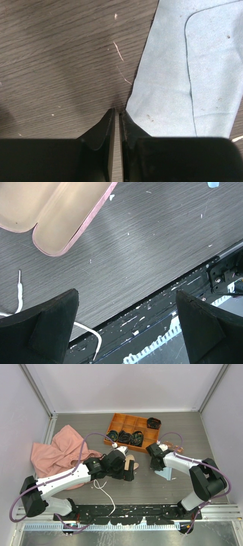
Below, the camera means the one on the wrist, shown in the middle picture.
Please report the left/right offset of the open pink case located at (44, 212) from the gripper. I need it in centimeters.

11.2 centimeters to the left

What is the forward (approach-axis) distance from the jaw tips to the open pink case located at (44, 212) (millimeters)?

123 millimeters

